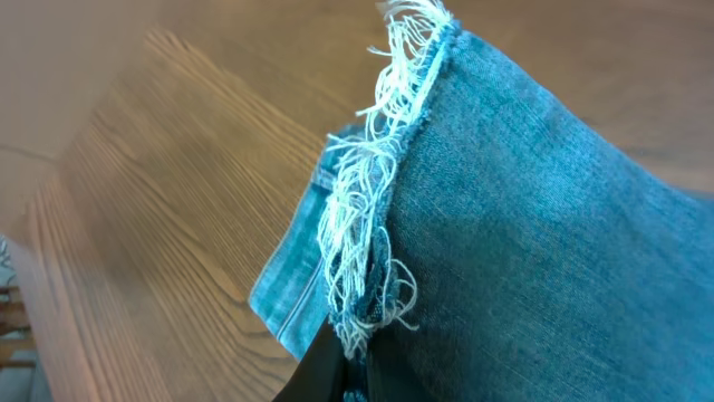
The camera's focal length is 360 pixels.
viewer distance to the spot at column 47, row 184 = 57.9 centimetres
range to the spot at column 613, row 130 = 24.2 centimetres
proximity winner the spot at column 142, row 91 vs the spot at column 693, row 194 = the spot at column 693, row 194
